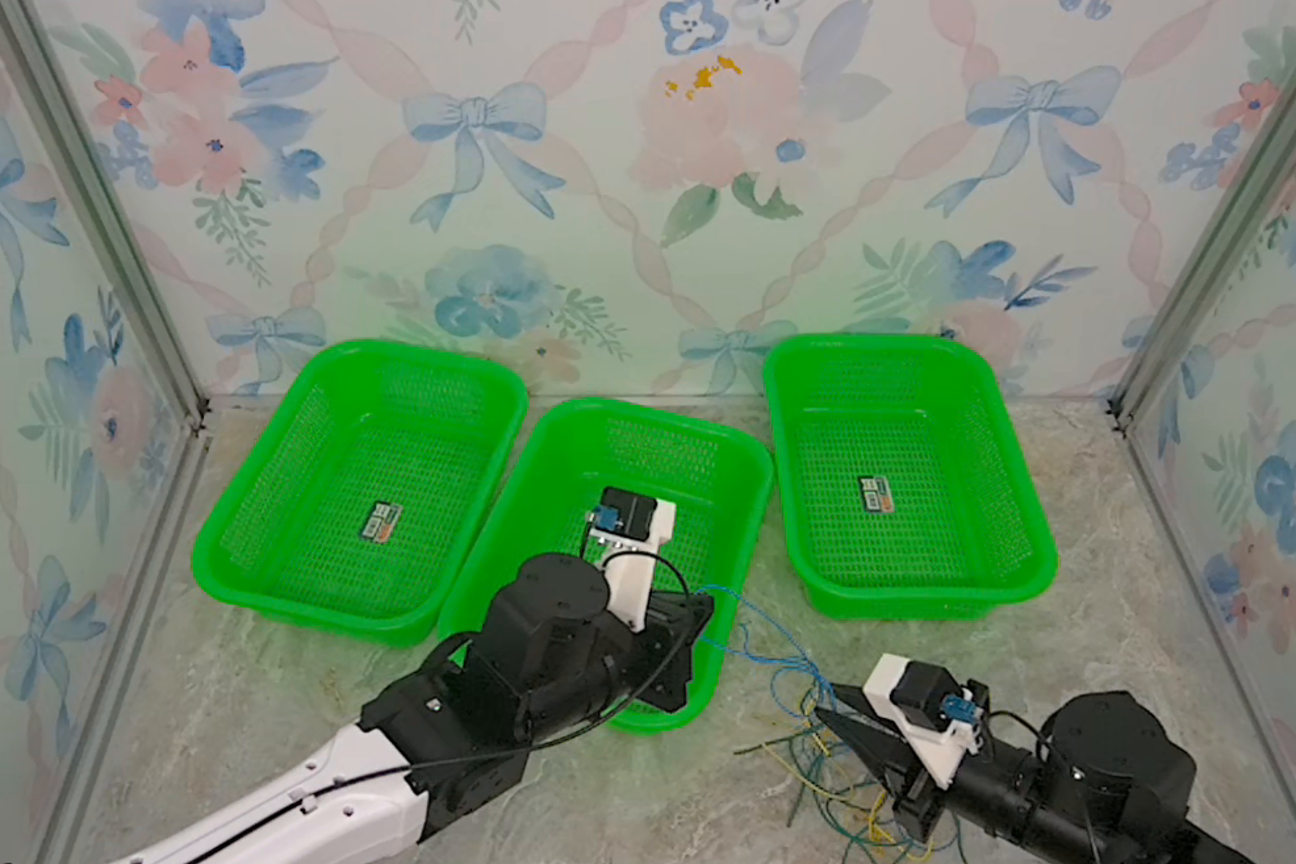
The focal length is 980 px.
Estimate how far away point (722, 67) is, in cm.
94.4
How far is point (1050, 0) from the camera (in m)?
0.894
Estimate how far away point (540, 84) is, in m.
0.958
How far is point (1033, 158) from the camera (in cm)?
101.4
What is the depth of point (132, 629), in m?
1.059
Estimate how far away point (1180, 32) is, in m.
0.913
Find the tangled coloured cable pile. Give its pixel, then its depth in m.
(826, 775), 0.916 m
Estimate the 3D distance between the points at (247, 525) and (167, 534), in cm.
16.8
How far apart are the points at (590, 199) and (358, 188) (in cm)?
24.8
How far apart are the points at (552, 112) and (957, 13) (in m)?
0.389
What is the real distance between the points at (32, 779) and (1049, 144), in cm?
119.2
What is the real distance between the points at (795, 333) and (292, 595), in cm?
65.4
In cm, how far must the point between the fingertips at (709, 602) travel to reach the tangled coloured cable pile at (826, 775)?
27.6
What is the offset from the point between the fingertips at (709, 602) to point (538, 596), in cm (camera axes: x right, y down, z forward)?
-11.8, -2.3, -18.6
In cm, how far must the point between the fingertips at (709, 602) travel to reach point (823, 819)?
26.8
